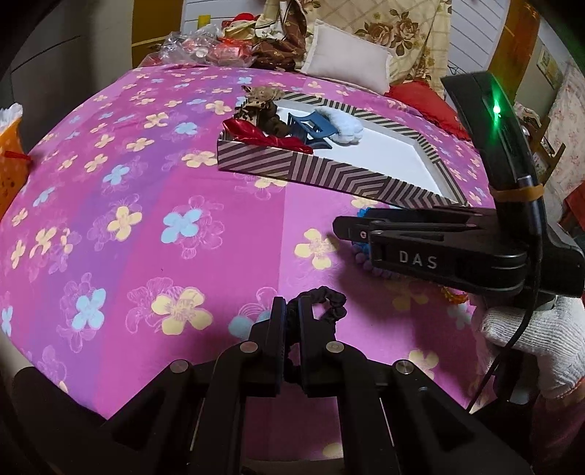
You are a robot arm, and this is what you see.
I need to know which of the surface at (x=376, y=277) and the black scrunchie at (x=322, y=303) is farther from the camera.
The surface at (x=376, y=277)

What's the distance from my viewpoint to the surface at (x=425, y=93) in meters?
0.671 meters

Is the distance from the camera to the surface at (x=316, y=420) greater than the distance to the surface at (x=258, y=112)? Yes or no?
No

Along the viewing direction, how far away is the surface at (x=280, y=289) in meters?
0.165 meters

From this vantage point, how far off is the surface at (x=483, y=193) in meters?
0.379 meters

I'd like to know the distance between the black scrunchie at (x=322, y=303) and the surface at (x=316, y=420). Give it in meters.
0.085 meters

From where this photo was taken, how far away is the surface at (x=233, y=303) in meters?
0.151 meters

